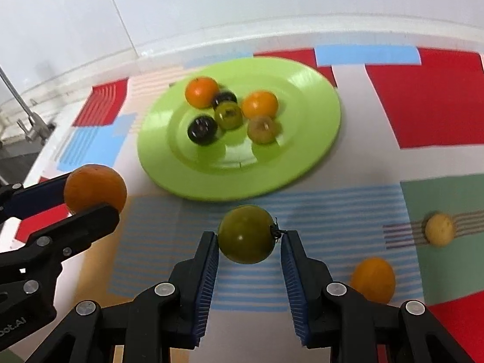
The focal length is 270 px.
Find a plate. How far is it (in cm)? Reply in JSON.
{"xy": [232, 168], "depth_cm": 24.5}
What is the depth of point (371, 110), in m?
0.27
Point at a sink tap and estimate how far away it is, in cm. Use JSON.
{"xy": [38, 129], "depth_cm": 38.1}
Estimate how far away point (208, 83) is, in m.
0.29
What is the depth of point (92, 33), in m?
0.34
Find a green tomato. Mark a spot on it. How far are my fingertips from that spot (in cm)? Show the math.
Where the fingertips would meet: at (251, 240), depth: about 12.9 cm
Green tomato: at (246, 241), depth: about 11.2 cm
Forward = object depth - fingertip depth = 11.2 - 12.9 = -1.7 cm
Right of the fingertips: about -0.2 cm
Down from the fingertips: about -0.4 cm
Distance = sqrt(forward^2 + right^2 + down^2) = sqrt((-1.7)^2 + (-0.2)^2 + (-0.4)^2) = 1.8 cm
